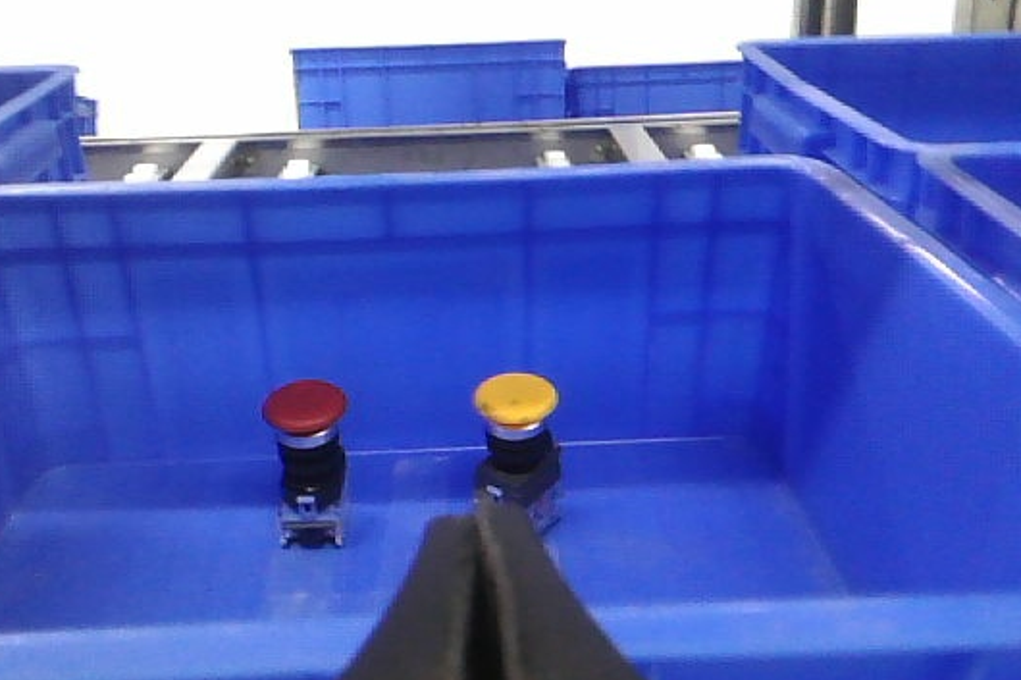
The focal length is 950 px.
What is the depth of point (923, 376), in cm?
35.1
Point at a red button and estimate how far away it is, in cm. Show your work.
Position in the image: (309, 409)
Edges: (262, 408), (347, 408)
Size in the image = 347 − 262 = 85 px
True size ≈ 3.9 cm
Distance = focal length × true size / size in the image = 950 × 3.9 / 85 = 43.6 cm
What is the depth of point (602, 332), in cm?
50.1
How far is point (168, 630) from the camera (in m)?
0.190
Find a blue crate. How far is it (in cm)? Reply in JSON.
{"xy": [929, 627], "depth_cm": 18.5}
